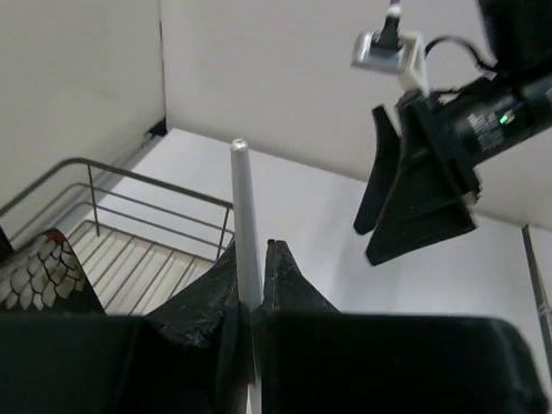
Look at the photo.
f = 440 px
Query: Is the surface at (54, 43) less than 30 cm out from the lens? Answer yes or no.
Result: No.
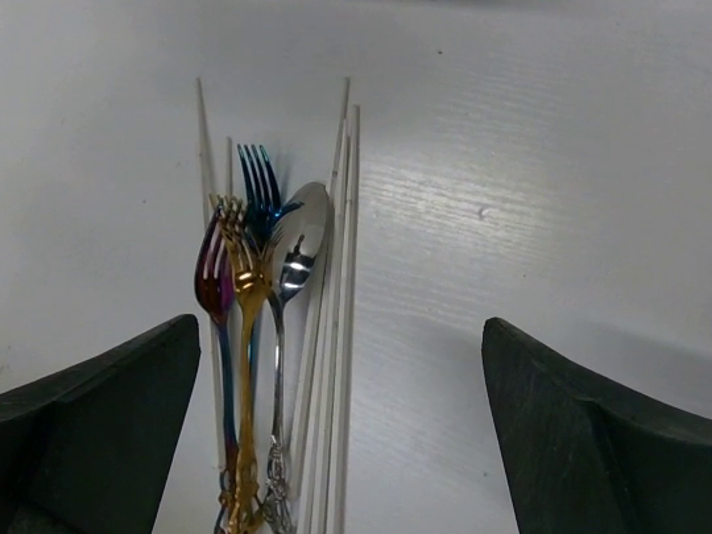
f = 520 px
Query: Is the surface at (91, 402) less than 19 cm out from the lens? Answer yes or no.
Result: Yes.
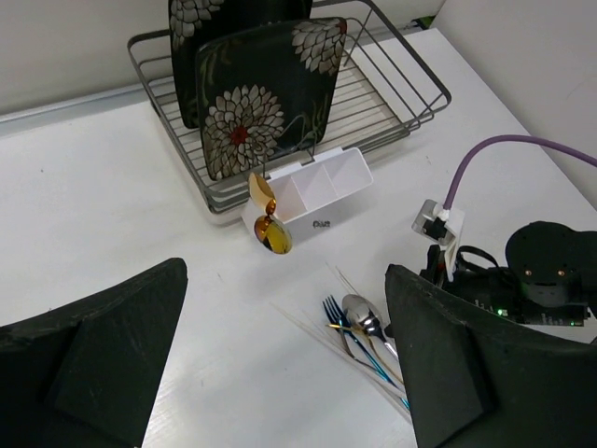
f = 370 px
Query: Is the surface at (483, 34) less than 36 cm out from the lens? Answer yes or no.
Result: No.
